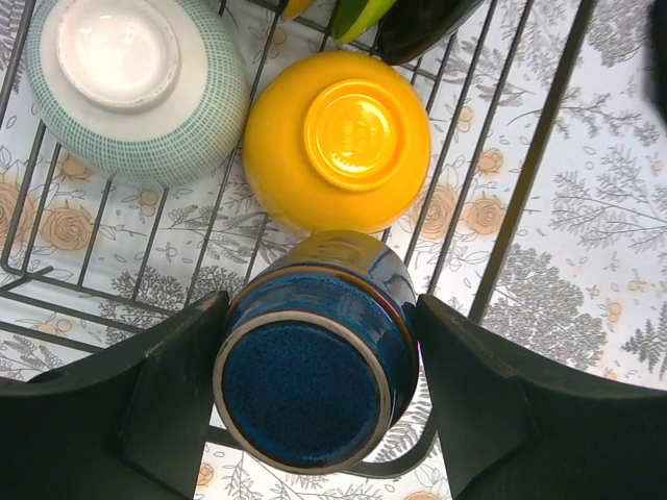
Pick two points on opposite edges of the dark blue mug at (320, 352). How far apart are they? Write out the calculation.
True size ≈ 5.6 cm
Edges: (219, 352), (417, 352)
Size in pixels = 417 − 219 = 198 px
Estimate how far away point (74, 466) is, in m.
0.063
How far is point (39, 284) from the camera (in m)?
0.251
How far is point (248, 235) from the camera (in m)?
0.269
